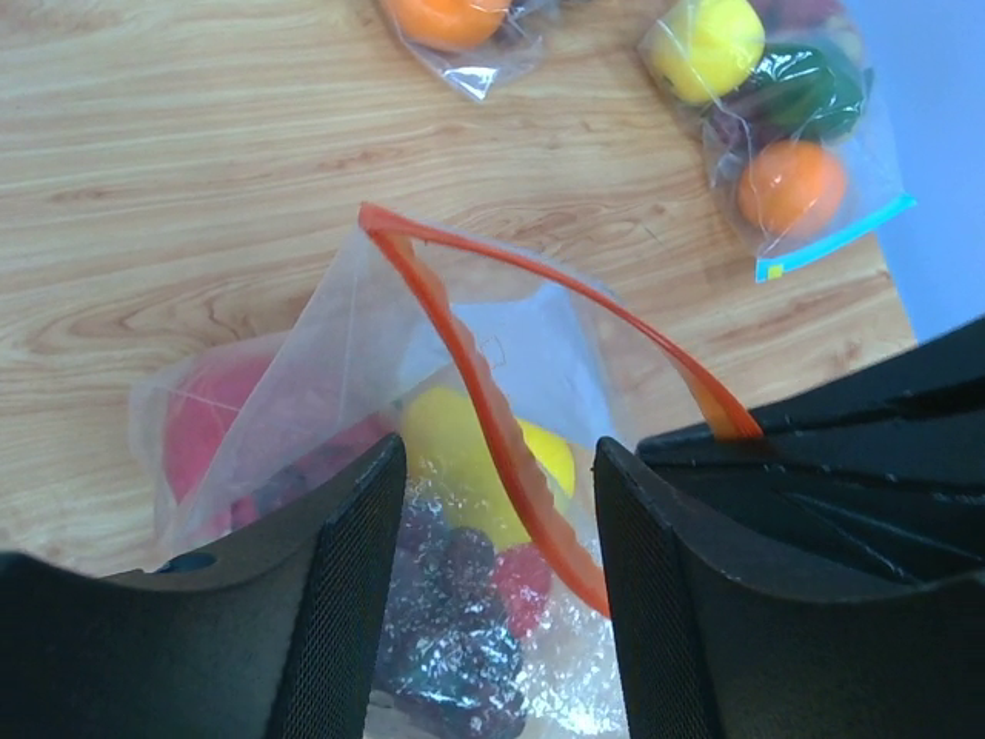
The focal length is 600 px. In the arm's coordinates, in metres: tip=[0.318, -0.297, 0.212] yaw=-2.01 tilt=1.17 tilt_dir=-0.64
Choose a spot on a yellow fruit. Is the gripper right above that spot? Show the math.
Yellow fruit: pixel (705, 45)
Spot straight below the gripper: (345, 498)
Offset right in the picture ≈ 0.211 m
Offset up in the picture ≈ 0.313 m
Picture right, in the arm's axes = (cos(yaw), sin(yaw)) = (cos(-2.01), sin(-2.01)) = (-0.425, -0.905)
Picture up, in the arm's axes = (-sin(yaw), cos(yaw)) = (0.905, -0.425)
Move = offset right * picture right + offset up * picture up = 0.211 * (-0.425, -0.905) + 0.313 * (0.905, -0.425) = (0.194, -0.324) m
Target = tip + move = (0.318, -0.297) + (0.194, -0.324) = (0.512, -0.621) m
Length of the move = sqrt(0.194^2 + (-0.324)^2) = 0.378 m
Lined up (within 0.02 m)? 0.378 >= 0.02, so no
